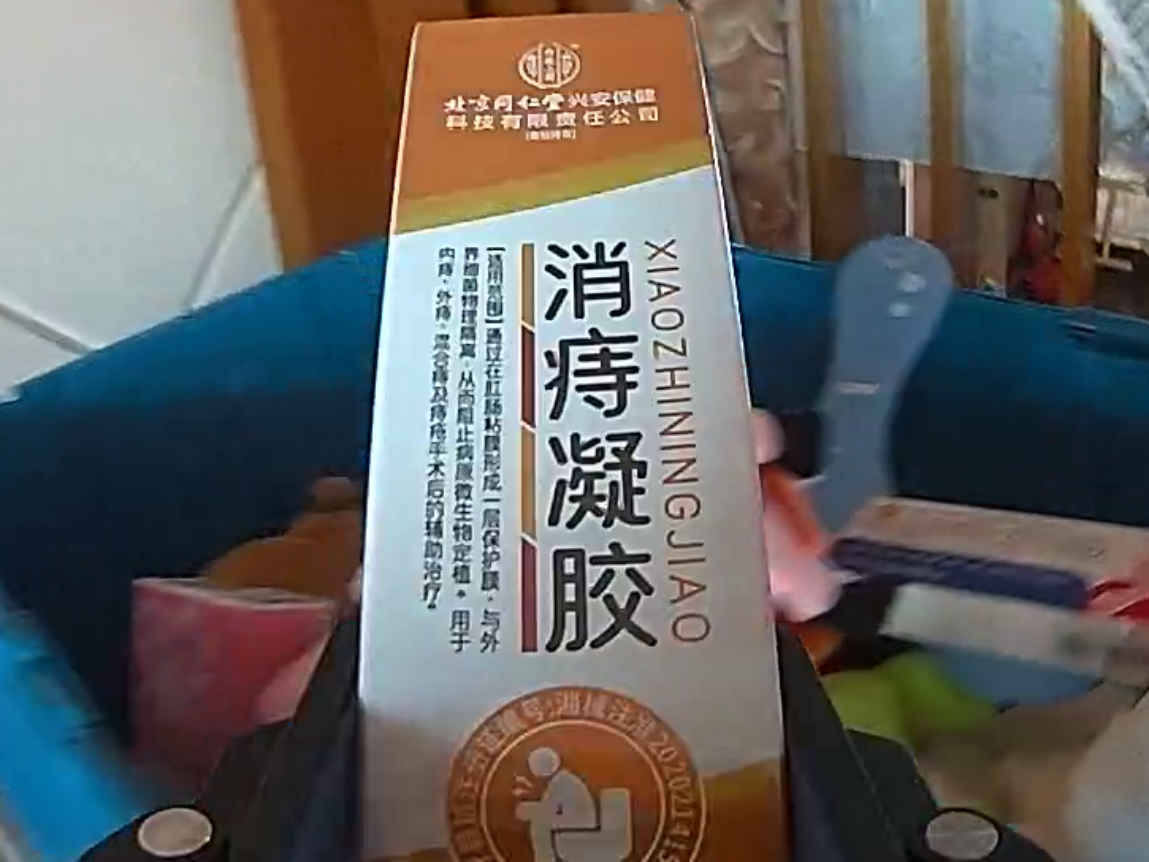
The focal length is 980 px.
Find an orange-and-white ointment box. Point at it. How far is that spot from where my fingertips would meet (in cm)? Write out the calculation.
Where the fingertips would meet: pixel (554, 653), depth ≈ 13.1 cm
Orange-and-white ointment box: pixel (563, 471), depth ≈ 11.2 cm
Forward = object depth - fingertip depth = 11.2 - 13.1 = -1.9 cm
Right of the fingertips ≈ 0.1 cm
Down from the fingertips ≈ -2.6 cm
Total distance = √(forward² + right² + down²) = √((-1.9)² + 0.1² + (-2.6)²) = 3.2 cm
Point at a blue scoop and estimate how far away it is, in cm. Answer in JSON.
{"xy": [880, 360], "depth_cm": 39.3}
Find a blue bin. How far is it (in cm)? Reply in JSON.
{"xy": [38, 501], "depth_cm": 47.2}
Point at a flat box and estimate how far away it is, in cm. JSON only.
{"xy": [1021, 579], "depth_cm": 24.4}
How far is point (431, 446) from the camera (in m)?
0.115
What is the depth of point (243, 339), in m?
0.555
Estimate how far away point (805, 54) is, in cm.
141.1
